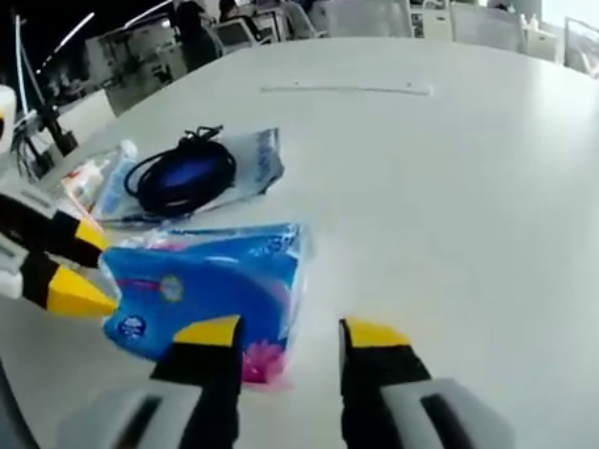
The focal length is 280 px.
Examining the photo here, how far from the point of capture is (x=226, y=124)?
37.2 centimetres

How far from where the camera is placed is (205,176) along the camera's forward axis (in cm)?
24.3

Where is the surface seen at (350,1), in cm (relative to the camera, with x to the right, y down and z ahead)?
(27.3, -110.4, 103.3)

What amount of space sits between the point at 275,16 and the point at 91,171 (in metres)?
3.744

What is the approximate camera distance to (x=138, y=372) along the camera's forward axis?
13.4 centimetres

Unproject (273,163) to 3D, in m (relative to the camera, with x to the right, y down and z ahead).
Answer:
(-0.022, -0.052, 0.231)

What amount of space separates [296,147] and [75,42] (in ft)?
19.402

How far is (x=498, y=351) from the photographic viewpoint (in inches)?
4.37

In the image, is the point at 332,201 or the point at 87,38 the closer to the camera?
the point at 332,201

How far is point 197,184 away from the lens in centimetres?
23.6

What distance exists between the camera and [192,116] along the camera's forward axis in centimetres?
43.2

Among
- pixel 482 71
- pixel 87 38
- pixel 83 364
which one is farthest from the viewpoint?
pixel 87 38

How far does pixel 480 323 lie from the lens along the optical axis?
12.6 cm

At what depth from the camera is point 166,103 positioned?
55.2cm

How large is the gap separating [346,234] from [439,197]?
8.5cm

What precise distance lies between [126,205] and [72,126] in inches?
73.69

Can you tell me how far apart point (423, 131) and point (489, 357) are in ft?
0.792

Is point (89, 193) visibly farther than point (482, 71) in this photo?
No

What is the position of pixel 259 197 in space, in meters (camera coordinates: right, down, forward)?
(-0.034, -0.023, 0.236)

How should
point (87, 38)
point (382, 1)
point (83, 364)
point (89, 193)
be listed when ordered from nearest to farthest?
point (83, 364)
point (89, 193)
point (382, 1)
point (87, 38)

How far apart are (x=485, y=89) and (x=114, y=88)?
5.609 meters

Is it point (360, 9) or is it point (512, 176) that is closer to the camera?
point (512, 176)

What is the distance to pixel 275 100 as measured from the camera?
0.407 metres
